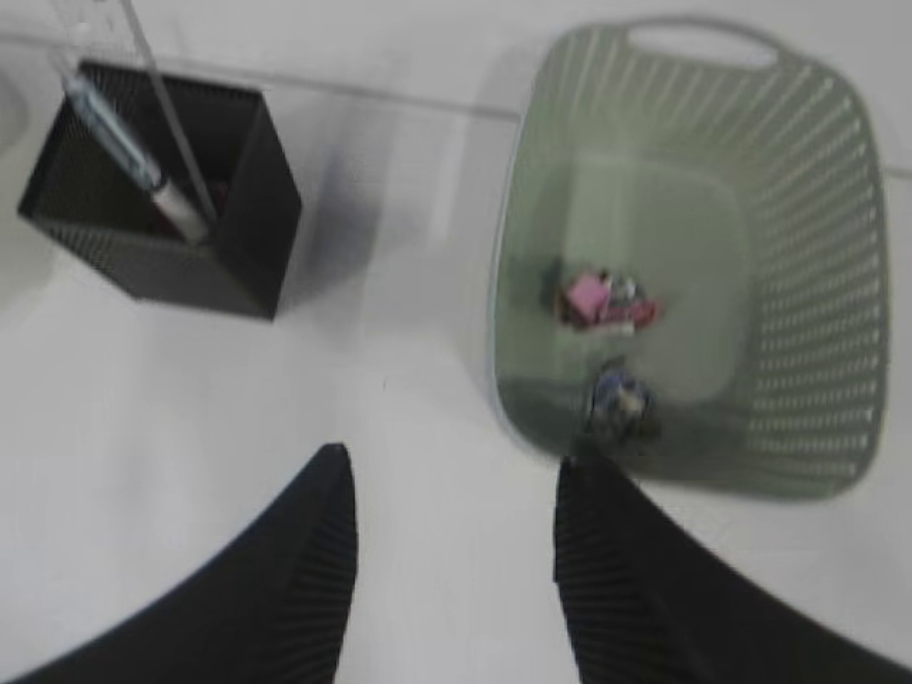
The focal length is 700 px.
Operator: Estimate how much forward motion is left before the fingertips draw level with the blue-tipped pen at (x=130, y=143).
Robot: About 18.5 centimetres.
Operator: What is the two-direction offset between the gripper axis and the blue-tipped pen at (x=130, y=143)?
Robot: Left: 12.4 centimetres, up: 2.0 centimetres.
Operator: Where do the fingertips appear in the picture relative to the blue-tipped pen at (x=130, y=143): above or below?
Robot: Below.
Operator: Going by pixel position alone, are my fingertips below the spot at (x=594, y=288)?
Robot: Yes.
